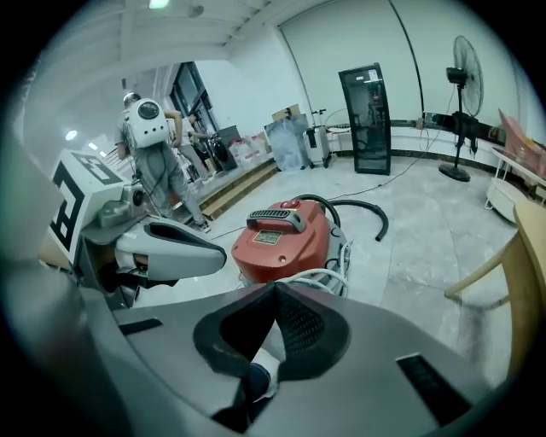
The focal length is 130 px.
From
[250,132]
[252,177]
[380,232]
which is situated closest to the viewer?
[380,232]

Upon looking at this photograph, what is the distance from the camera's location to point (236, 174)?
2275 mm

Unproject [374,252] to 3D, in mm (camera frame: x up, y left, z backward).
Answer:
(-175, -520, -570)

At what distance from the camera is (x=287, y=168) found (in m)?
2.114

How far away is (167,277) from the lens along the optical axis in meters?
0.084

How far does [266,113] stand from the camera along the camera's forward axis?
6.953 ft

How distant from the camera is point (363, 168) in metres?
1.199

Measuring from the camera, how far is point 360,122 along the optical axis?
3.016ft

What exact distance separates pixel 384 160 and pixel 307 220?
1.382 m

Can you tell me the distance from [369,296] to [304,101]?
8.558 ft

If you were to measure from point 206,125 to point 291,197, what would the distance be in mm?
4612

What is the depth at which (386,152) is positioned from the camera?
3.040 feet

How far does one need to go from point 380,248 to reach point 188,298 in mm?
1271

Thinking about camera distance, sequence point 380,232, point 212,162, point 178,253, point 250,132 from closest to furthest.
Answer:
point 178,253 → point 380,232 → point 250,132 → point 212,162

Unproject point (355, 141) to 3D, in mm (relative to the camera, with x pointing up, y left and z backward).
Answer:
(806, -819, -1077)

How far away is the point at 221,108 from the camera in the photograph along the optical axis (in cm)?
257.6

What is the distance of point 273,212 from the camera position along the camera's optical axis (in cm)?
27.7

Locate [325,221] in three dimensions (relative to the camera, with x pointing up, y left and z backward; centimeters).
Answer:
(-0.6, -12.5, -31.1)

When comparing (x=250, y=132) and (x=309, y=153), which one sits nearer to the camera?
(x=309, y=153)

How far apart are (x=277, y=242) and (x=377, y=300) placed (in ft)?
1.772

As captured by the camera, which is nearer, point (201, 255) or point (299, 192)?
point (201, 255)

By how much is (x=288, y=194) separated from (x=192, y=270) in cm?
136.6

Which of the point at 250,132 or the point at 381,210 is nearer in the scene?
the point at 381,210
